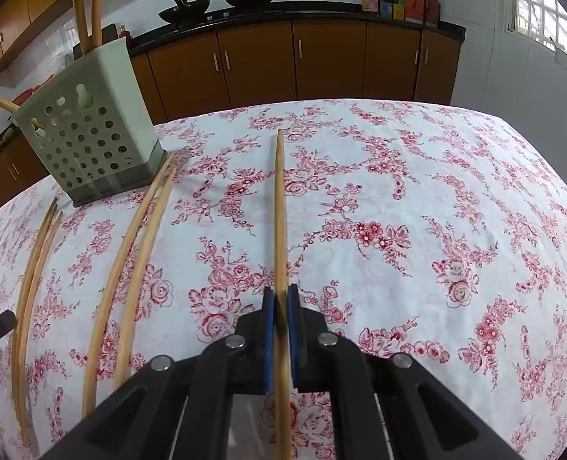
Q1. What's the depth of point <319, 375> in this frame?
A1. ~6.2 cm

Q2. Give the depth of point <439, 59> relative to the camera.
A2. ~101.0 cm

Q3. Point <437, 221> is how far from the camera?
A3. ~15.5 cm

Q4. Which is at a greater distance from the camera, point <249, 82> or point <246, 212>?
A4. point <249, 82>

